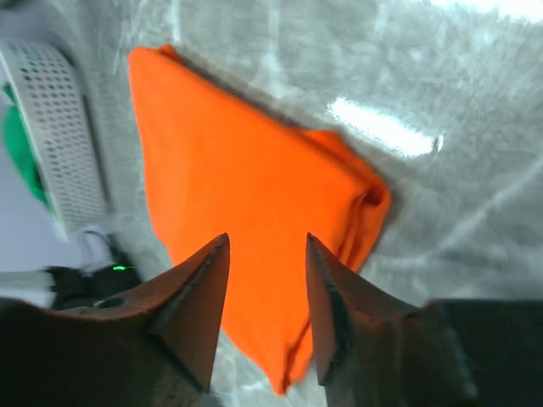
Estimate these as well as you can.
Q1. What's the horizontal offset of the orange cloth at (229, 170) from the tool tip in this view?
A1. That's 2.6 cm left.

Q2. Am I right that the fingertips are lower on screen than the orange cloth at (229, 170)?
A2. Yes.

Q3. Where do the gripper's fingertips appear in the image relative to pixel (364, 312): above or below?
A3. The gripper's fingertips appear above pixel (364, 312) in the image.

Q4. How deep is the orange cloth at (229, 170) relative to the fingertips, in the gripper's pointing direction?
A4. Something like 7.0 cm.

